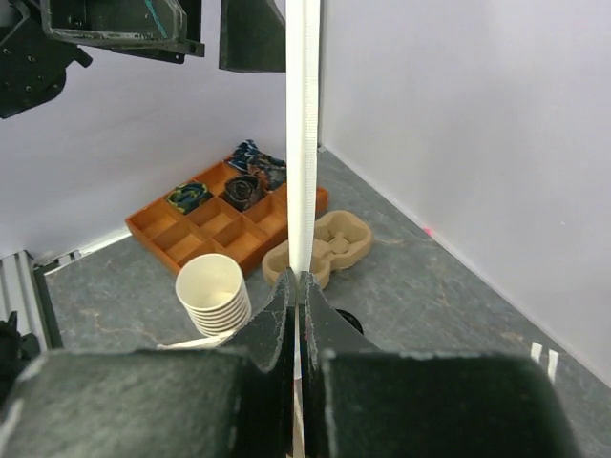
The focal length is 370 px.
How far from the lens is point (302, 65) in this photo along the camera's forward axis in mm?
126

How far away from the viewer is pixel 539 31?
0.482 metres

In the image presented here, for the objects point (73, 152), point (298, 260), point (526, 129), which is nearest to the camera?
point (298, 260)

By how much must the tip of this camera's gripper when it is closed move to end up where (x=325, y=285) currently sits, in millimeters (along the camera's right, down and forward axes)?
(40, 79, 517)

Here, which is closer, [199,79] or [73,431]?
[73,431]

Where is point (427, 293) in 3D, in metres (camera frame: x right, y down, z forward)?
(0.233, 0.120, 0.704)

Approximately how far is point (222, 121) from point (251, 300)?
415 millimetres

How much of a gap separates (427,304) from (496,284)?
0.147m

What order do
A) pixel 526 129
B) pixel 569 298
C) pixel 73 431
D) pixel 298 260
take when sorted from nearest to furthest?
pixel 73 431
pixel 298 260
pixel 526 129
pixel 569 298

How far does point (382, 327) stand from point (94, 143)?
63.9cm

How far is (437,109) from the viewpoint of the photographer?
26.18 inches

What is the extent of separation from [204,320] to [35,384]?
498 millimetres

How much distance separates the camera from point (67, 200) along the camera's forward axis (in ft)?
2.466

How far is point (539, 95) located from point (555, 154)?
0.279ft

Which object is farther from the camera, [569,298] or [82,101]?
[82,101]

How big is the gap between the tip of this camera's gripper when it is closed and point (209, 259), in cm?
39.8

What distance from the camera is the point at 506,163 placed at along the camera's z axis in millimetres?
597

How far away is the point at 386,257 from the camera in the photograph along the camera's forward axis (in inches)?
29.96

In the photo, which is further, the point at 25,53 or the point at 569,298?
the point at 569,298

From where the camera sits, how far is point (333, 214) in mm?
739

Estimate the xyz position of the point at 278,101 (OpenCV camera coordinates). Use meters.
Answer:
(-0.062, -0.310, 0.900)

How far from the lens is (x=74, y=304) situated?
68.5cm

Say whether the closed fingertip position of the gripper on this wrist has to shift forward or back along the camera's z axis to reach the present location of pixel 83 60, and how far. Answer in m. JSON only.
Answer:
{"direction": "forward", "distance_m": 0.136}

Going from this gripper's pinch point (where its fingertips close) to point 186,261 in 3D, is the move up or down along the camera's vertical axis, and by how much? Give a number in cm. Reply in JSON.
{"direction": "down", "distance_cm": 4.0}

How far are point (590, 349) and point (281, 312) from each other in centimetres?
71.6

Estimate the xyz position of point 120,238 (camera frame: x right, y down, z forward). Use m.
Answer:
(-0.391, 0.018, 0.794)

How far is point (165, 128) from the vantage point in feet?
2.541
